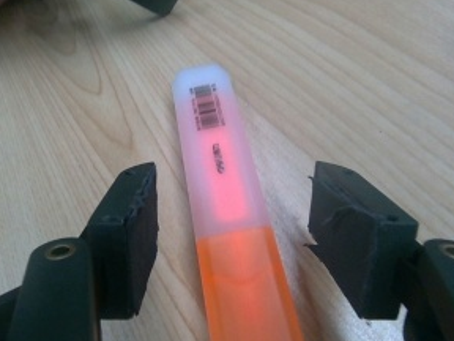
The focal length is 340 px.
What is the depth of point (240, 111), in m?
0.151
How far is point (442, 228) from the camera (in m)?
0.112
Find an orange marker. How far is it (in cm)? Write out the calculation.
Position in the image: (227, 209)
Edges: (195, 227), (265, 208)
Size in the image = sqrt((265 - 195)^2 + (227 - 208)^2) = 73 px
Actual size: about 2.3 cm
Depth = focal length * actual size / size in the image = 340 * 2.3 / 73 = 10.7 cm
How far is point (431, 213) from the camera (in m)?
0.115
